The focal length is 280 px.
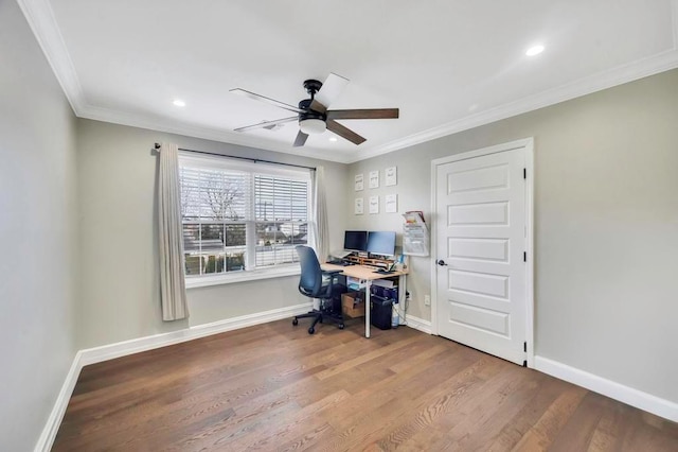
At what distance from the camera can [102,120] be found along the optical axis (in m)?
2.78

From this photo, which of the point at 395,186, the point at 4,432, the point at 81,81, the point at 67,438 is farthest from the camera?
the point at 395,186

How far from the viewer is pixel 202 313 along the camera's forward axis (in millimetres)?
3357

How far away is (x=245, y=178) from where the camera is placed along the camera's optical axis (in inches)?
149

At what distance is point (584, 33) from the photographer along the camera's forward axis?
5.50 feet

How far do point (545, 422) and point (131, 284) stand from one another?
12.6 feet

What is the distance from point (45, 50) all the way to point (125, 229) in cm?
171

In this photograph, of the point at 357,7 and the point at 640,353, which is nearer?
the point at 357,7

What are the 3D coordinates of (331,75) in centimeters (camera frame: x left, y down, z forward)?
(5, -95, 175)

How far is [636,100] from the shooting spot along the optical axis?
2.07 meters

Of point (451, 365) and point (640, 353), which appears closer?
point (640, 353)

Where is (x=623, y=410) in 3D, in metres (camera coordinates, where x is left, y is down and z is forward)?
(-2.08, 1.35, 2.02)

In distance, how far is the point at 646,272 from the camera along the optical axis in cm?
202

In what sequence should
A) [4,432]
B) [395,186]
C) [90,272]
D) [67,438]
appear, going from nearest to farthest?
1. [4,432]
2. [67,438]
3. [90,272]
4. [395,186]

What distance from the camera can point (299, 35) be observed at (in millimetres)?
1695

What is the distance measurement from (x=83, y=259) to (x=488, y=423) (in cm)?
377

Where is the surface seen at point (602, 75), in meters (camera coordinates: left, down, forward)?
(-2.04, -1.16, 2.14)

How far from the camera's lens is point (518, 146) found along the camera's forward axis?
268 cm

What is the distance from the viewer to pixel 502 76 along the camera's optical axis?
219 centimetres

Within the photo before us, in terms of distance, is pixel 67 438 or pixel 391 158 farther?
pixel 391 158

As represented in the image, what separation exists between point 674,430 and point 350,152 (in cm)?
415

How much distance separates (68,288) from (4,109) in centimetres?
167

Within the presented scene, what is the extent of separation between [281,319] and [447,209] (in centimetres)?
269
